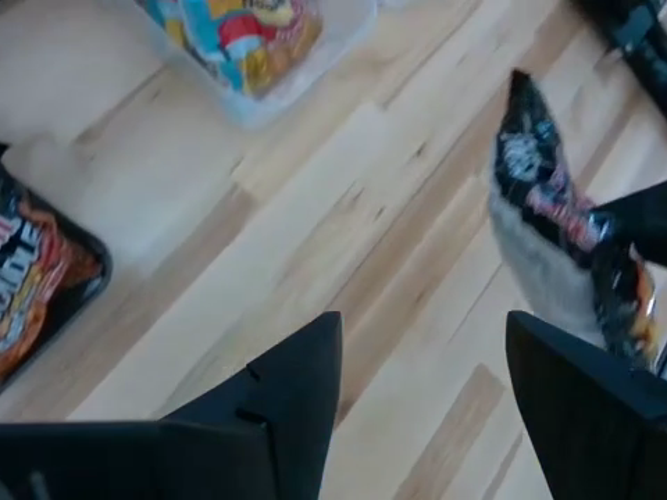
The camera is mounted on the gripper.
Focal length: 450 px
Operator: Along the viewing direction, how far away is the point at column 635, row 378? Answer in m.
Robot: 0.065 m
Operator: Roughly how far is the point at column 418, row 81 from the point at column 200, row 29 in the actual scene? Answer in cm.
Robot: 23.4 cm
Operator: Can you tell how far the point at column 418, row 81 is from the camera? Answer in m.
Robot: 0.463 m
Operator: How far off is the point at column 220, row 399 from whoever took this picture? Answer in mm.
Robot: 67 mm
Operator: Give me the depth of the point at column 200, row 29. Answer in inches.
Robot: 12.3 in
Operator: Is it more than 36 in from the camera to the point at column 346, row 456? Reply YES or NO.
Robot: NO
